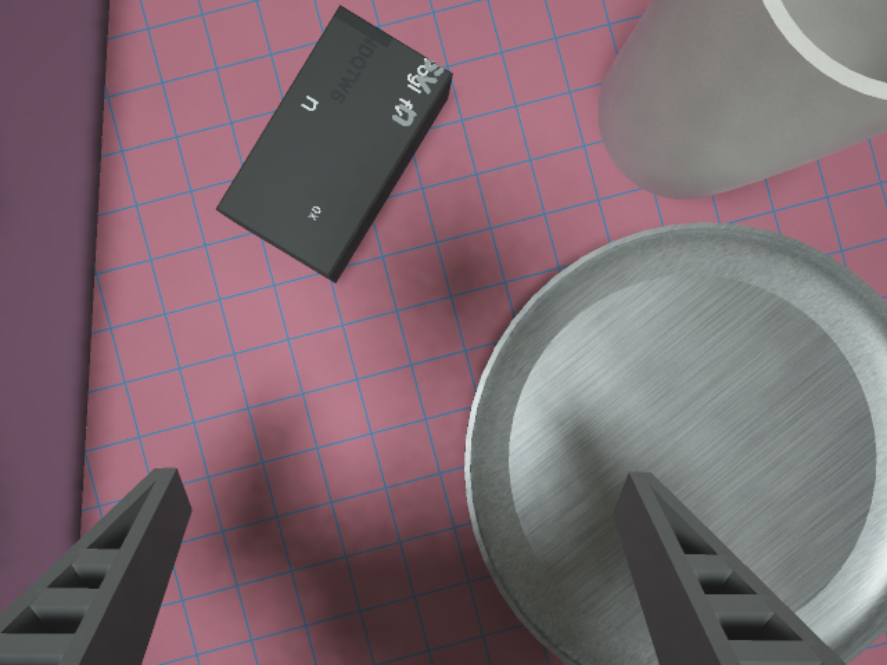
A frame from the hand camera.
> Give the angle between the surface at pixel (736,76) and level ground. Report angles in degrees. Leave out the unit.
90
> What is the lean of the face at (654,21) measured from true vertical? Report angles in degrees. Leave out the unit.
2
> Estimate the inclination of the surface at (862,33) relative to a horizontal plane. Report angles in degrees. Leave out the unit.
88
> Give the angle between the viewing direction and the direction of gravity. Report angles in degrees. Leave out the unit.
5
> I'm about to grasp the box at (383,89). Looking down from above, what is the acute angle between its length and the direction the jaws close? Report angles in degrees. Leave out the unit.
59
